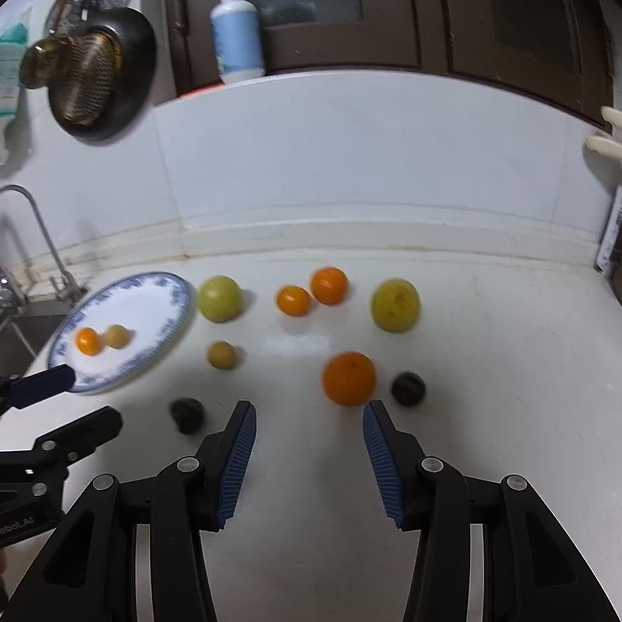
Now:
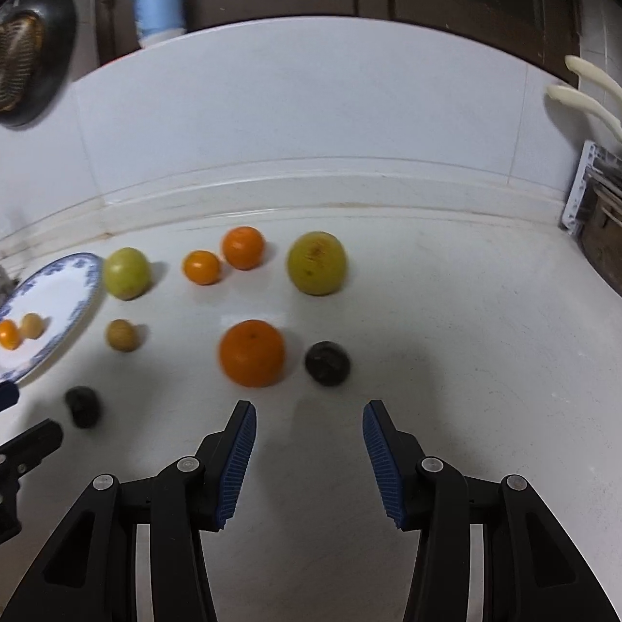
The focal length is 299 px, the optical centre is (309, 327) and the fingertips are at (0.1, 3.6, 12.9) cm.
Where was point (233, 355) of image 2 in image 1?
[337, 379]
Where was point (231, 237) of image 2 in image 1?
[319, 276]
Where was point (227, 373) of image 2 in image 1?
[328, 394]
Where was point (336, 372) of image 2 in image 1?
[416, 397]
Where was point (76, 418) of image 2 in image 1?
[180, 426]
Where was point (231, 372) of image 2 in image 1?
[332, 393]
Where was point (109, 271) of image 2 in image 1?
[204, 296]
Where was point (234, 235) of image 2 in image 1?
[322, 274]
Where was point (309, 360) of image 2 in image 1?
[396, 386]
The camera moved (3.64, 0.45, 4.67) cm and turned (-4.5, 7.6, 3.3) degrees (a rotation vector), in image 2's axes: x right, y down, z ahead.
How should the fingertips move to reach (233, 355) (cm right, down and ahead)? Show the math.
Match in image 1: (337, 379)
Lens distortion: small
Corrected for the turn = (337, 379) rotated by (4.5, -7.6, -3.3) degrees = (299, 354)
Parallax in x = 299 - 233 = 66 px
Pixels from centre = 299 - 309 = -10 px
Depth = (focal length * move right - pixels from centre * move ahead) / parallax = (299 * 3.64 - (-10) * 4.67) / 66 = (1088.36 - (-46.7)) / 66 = 1135.06 / 66 = 17.2 cm
Right of the camera = (x - centre x) * depth / focal length = (233 - 309) * 17.2 / 299 = -4.4 cm
Down from the camera = (y - centre y) * depth / focal length = (355 - 327) * 17.2 / 299 = 1.6 cm
Offset = (right, down, depth) - fingertips = (-4.4, 1.6, 17.2) - (0.1, 3.6, 12.9) = (-4.5, -2.0, 4.3) cm
Between the fingers? no
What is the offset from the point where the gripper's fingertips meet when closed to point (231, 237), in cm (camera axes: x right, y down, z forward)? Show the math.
Match in image 1: (319, 276)
Lens distortion: too large to triangulate
Estimated depth ≈ 25.0 cm
Right of the camera ≈ -6.9 cm
Down from the camera ≈ -7.9 cm
Offset = (right, down, depth) - fingertips = (-6.9, -7.9, 25.0) - (0.1, 3.6, 12.9) = (-7.0, -11.5, 12.1) cm
Between the fingers? no
